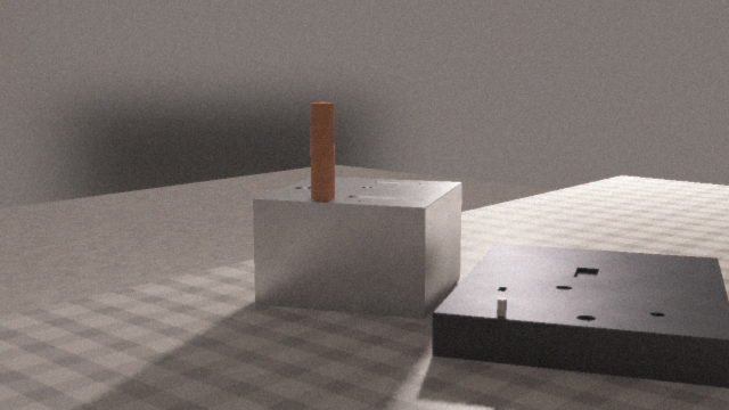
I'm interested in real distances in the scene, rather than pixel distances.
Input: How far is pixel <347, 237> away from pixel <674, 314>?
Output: 20.6 centimeters
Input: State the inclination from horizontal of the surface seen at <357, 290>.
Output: 90 deg
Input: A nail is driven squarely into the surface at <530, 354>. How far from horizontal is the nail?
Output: 0 deg
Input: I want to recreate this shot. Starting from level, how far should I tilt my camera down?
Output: 10 deg
